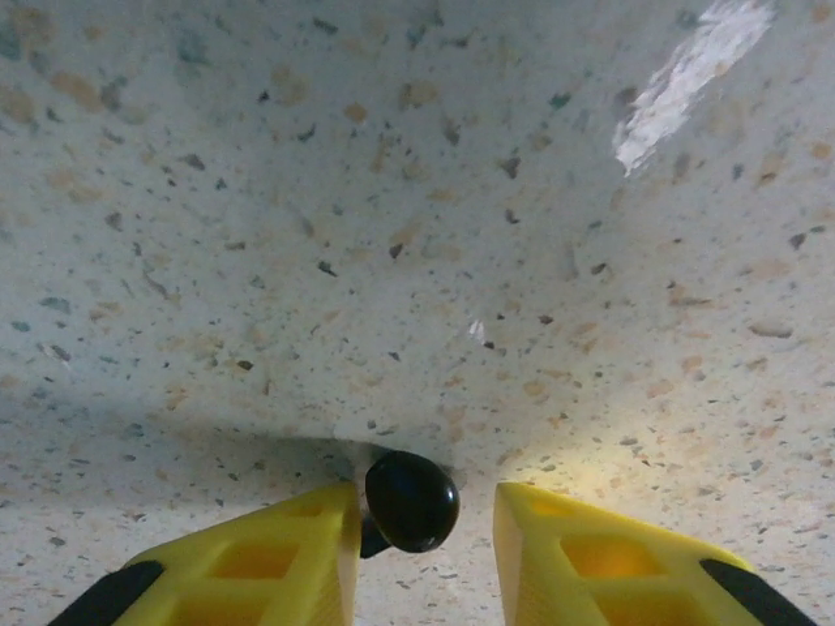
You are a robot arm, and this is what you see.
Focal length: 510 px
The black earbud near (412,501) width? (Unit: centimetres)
Around 1.5 centimeters across.
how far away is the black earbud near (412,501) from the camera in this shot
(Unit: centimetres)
Roughly 8.2 centimeters from the viewpoint.
